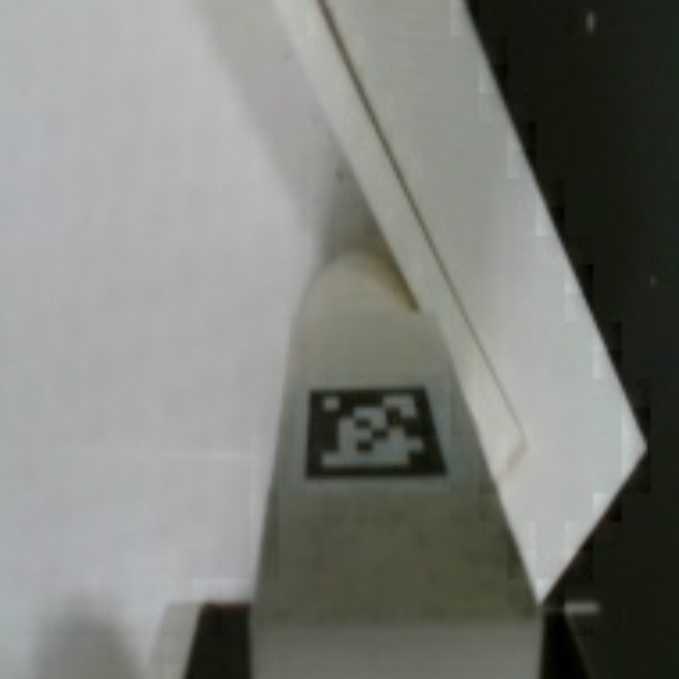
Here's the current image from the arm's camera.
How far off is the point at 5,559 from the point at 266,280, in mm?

about 83 millimeters

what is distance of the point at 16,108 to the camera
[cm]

about 13.3 centimeters

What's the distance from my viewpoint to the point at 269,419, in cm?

about 14.9 centimeters

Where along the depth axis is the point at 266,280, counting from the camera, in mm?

about 143 millimeters

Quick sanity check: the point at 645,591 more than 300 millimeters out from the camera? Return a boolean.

false

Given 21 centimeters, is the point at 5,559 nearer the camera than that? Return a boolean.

true

